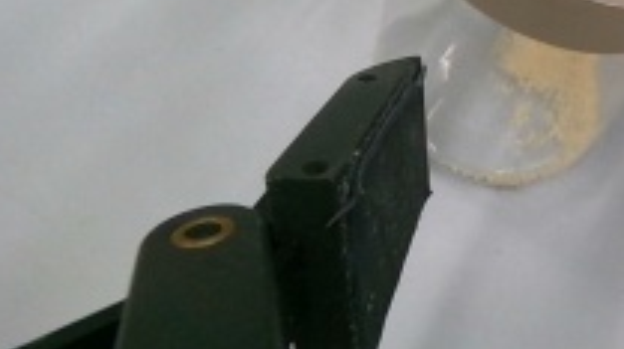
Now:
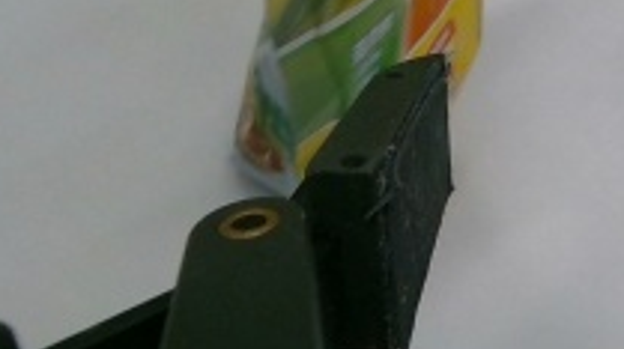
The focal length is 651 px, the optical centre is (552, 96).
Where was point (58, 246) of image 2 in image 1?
out of view
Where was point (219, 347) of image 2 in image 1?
on the gripper
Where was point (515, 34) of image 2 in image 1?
out of view
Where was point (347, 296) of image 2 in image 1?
on the gripper
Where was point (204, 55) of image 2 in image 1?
out of view
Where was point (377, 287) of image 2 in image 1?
on the gripper
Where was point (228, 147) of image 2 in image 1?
out of view
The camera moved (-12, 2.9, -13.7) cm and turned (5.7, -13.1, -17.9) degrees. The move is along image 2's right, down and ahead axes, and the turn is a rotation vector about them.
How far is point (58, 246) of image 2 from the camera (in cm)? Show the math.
Match in image 1: out of view, so can't triangulate
Depth ≈ 21.2 cm
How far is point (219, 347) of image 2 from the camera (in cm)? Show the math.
Match in image 1: it moves with the camera, so can't triangulate
Depth ≈ 5.3 cm
